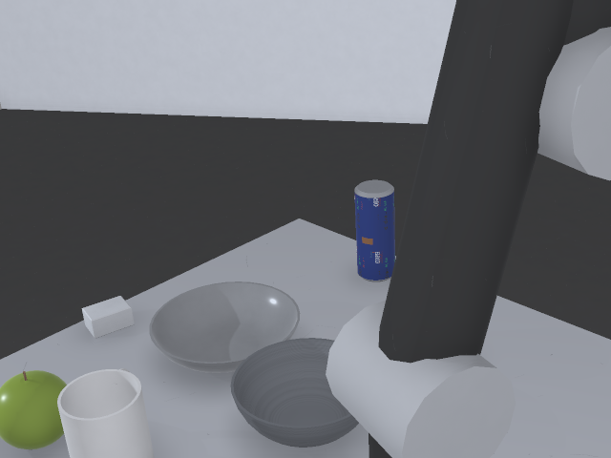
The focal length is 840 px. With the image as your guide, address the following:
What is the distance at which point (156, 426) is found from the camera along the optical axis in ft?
2.978

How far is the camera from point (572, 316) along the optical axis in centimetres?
263.9

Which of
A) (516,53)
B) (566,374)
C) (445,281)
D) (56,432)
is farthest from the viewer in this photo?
(566,374)

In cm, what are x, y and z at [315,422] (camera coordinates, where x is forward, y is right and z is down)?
(89.2, 1.1, 20.6)

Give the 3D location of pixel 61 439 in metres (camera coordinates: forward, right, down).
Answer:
(0.899, -0.261, 0.226)

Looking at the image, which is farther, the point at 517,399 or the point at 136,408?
the point at 517,399

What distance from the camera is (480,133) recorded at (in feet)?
1.810

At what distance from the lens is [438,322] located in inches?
23.41

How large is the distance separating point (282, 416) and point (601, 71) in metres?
0.527

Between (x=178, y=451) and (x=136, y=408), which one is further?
(x=178, y=451)

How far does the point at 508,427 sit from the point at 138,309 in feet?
2.047

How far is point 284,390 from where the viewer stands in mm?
931

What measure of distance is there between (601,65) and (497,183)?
9.9cm

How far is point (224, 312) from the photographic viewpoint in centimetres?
108.5

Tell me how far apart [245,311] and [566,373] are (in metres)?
0.400

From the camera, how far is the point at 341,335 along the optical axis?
667mm

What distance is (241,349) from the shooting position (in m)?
1.023
